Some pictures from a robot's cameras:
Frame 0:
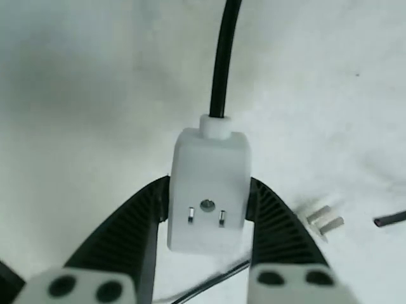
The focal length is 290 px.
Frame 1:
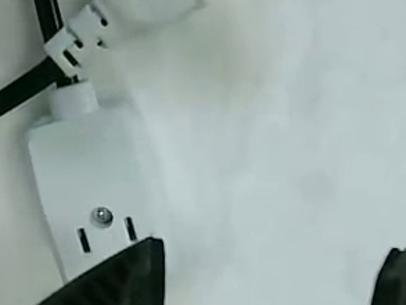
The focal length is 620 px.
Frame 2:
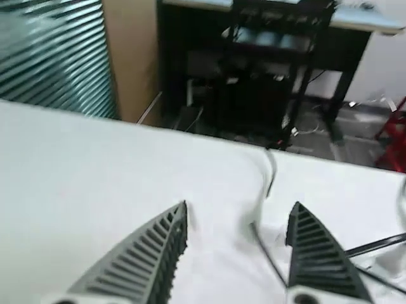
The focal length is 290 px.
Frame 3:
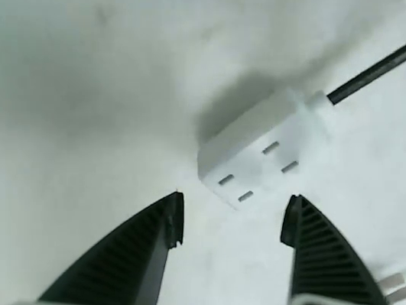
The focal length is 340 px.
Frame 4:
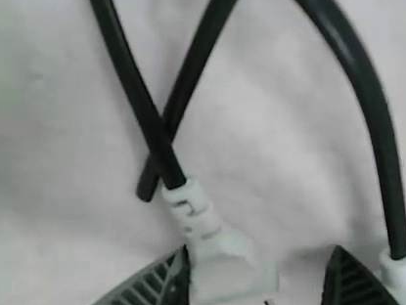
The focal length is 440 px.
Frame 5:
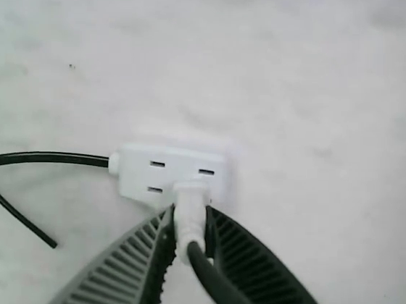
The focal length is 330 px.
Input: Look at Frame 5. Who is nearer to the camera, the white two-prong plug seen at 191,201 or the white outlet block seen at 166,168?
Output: the white two-prong plug
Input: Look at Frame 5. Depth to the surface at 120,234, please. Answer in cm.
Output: 18.5 centimeters
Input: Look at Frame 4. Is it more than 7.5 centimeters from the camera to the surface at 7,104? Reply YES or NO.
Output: YES
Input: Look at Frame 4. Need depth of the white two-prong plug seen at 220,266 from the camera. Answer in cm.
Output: 12.4 centimeters
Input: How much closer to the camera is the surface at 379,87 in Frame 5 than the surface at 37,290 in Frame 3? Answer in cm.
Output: 4.7 centimeters
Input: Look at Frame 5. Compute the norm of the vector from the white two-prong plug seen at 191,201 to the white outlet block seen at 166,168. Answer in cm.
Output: 3.8 centimeters
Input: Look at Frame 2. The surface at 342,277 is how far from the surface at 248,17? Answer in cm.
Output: 132.3 centimeters
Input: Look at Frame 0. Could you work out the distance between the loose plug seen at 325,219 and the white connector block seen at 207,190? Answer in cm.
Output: 11.0 centimeters
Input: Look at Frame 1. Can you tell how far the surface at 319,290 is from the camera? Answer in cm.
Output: 18.4 centimeters
